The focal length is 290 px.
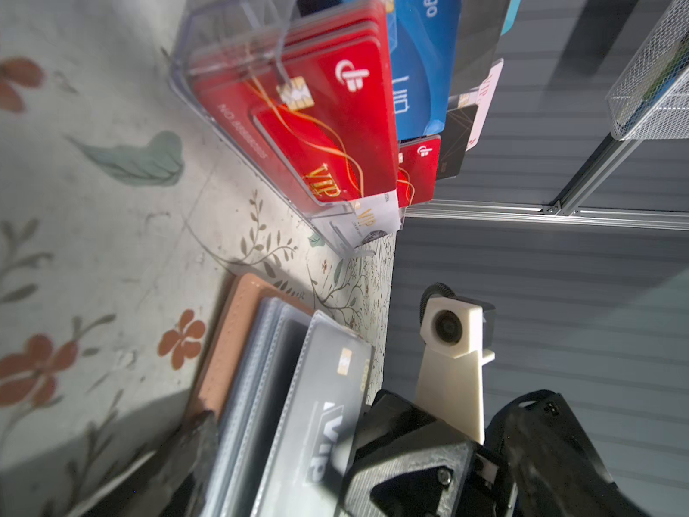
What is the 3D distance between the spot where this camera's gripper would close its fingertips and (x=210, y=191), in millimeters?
87

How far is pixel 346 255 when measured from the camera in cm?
28.4

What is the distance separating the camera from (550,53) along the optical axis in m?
0.439

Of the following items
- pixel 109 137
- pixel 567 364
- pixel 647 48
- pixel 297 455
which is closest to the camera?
pixel 109 137

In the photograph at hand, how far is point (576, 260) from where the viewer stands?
0.730 m

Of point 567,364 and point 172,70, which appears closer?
point 172,70

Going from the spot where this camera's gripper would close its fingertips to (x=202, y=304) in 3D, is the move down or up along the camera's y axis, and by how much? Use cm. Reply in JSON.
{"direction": "up", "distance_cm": 3.7}

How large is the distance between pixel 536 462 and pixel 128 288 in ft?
0.367

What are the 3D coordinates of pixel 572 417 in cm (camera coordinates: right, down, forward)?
(16.3, 10.6, 19.8)

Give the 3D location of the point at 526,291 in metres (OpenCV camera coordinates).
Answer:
(0.476, 0.081, 0.730)

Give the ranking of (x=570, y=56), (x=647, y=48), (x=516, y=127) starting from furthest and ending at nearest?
1. (x=516, y=127)
2. (x=570, y=56)
3. (x=647, y=48)

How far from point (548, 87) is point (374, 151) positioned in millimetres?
554

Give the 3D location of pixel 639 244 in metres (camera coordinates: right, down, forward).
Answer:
(0.769, -0.033, 0.712)

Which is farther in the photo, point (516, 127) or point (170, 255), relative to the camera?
point (516, 127)

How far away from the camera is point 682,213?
0.685m

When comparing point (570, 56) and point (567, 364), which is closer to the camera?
point (570, 56)

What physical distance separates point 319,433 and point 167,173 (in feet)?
0.359

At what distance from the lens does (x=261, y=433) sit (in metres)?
0.111

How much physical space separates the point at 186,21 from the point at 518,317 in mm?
820

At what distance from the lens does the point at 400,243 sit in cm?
84.3

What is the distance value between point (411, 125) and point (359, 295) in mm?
230

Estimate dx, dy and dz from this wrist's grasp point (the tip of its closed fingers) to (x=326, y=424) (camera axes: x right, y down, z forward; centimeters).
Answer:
(-1.2, 1.8, 3.6)

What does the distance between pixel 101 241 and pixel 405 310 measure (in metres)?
0.752

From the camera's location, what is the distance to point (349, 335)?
0.483 ft

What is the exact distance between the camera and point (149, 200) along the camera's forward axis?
7.9cm

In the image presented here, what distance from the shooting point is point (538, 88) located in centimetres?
49.3

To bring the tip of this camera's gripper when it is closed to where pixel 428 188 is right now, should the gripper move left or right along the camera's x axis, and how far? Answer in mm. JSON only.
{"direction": "right", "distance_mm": 64}
